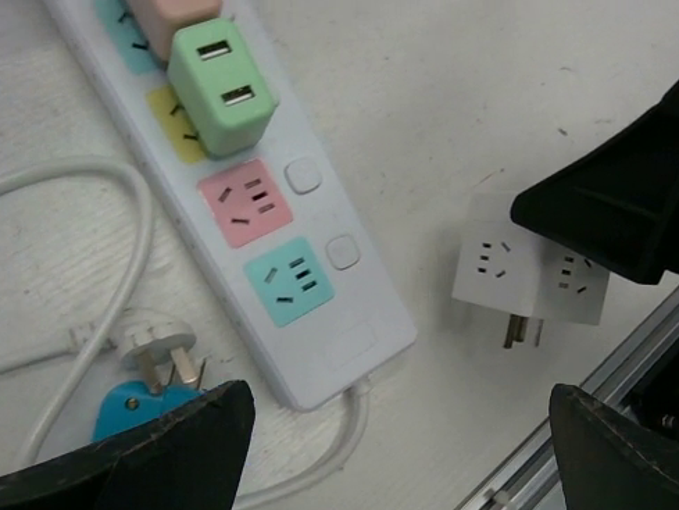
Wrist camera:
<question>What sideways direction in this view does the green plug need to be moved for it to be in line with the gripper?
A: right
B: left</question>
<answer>A</answer>
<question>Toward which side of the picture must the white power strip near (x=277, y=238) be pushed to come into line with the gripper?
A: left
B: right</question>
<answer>B</answer>
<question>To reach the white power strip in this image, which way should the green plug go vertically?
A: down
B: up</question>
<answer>A</answer>
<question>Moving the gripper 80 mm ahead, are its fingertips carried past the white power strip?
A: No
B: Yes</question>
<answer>A</answer>
